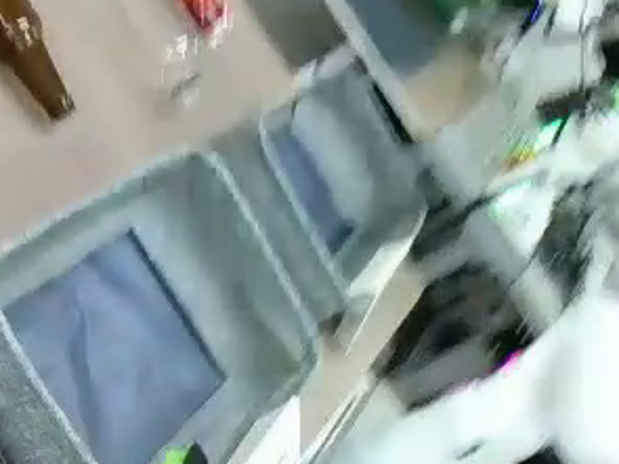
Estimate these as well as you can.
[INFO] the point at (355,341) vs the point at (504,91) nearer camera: the point at (355,341)
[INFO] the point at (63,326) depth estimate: 56.7 cm
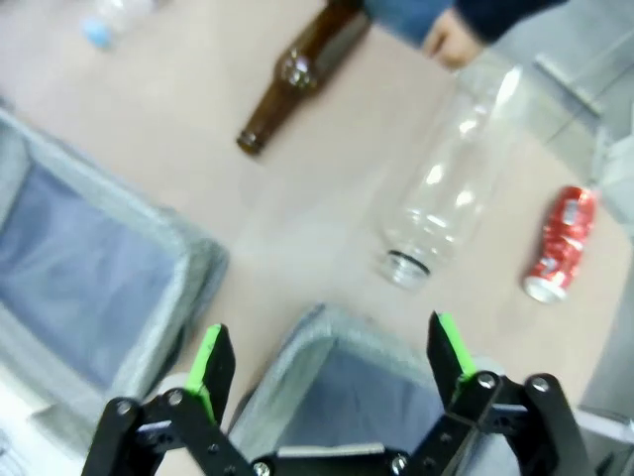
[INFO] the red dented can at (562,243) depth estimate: 31.3 cm
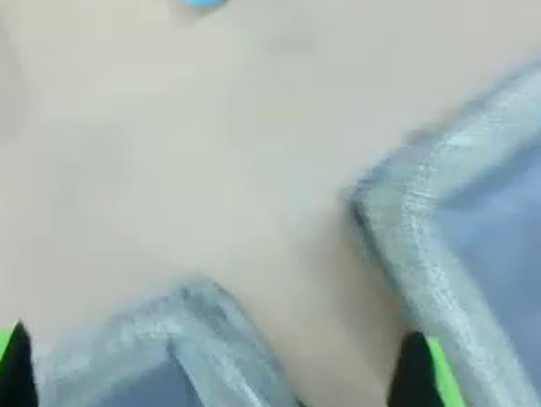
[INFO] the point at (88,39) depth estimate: 33.1 cm
